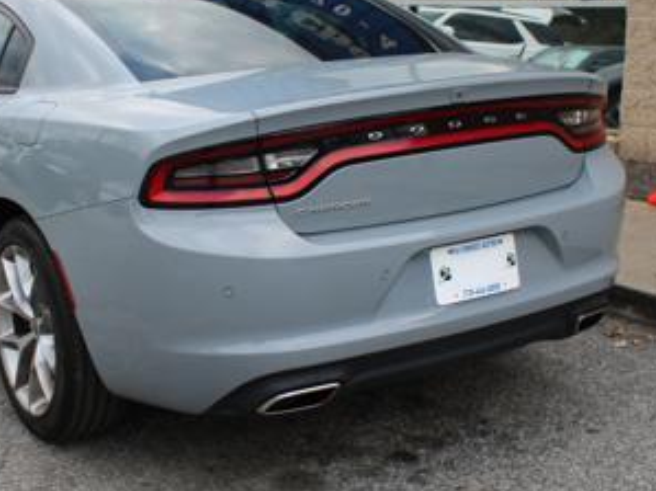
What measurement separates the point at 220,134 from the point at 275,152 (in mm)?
163

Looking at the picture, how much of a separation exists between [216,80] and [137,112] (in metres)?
0.35

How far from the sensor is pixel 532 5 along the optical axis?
8.03m

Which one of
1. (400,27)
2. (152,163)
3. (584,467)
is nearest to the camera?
(152,163)

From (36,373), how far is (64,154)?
0.79 meters

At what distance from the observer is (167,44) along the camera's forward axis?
3773 mm

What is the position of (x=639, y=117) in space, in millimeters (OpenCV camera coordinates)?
(1922, -802, 7297)

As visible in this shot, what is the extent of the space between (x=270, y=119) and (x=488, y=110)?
2.43 ft

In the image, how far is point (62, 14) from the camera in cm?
393

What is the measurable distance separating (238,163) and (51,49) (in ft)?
3.73

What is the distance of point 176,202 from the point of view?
3.05 metres

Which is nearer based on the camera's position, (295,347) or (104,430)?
(295,347)

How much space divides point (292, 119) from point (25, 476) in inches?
56.6

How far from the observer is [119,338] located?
321cm

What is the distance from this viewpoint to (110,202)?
3.13 meters

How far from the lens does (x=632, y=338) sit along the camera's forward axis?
499cm

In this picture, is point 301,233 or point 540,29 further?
point 540,29

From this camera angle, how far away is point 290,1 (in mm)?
4280

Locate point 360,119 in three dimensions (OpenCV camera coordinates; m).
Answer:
(0.09, -0.35, 3.16)

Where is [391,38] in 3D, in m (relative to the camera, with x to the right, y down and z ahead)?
(0.23, -0.75, 4.13)

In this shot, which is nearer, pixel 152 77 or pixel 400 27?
pixel 152 77

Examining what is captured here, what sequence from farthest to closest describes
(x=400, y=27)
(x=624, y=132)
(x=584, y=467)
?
(x=624, y=132)
(x=400, y=27)
(x=584, y=467)

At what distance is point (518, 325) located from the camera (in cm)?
348
